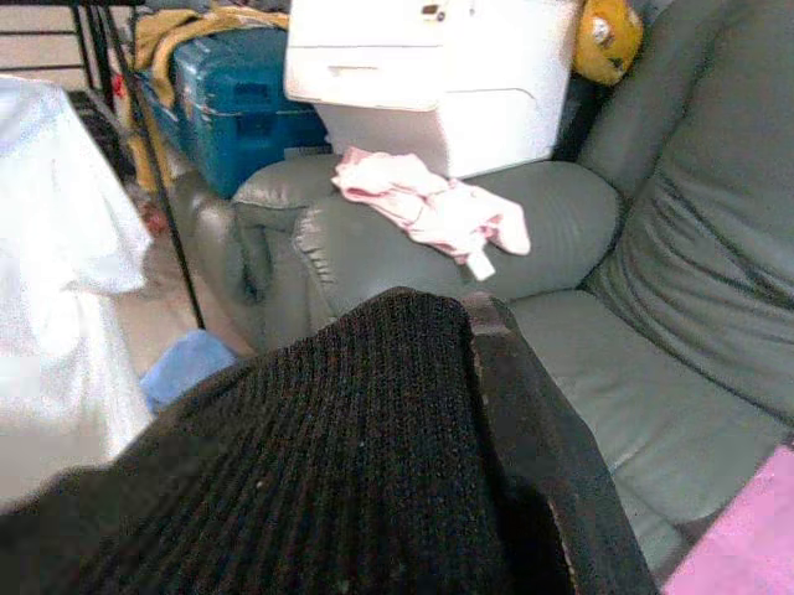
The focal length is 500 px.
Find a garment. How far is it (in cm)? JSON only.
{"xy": [453, 216], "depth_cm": 66.8}
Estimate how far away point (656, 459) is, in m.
0.58
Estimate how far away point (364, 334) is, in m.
0.08
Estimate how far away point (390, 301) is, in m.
0.09
